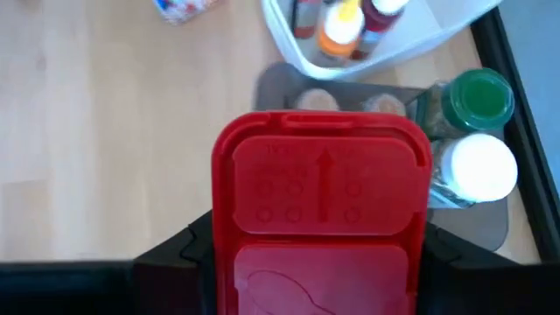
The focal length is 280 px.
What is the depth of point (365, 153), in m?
0.062
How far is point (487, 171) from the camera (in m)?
0.185
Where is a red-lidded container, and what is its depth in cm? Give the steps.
Position in the image: (321, 173)
Endpoints: (213, 213), (425, 213)
Size in pixels = 425 - 213 = 212 px
Real size: about 4.8 cm
Distance from the camera = focal length * real size / size in pixels = 280 * 4.8 / 212 = 6.3 cm
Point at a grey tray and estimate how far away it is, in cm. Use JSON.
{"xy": [477, 223], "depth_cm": 28.7}
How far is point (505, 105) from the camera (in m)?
0.192
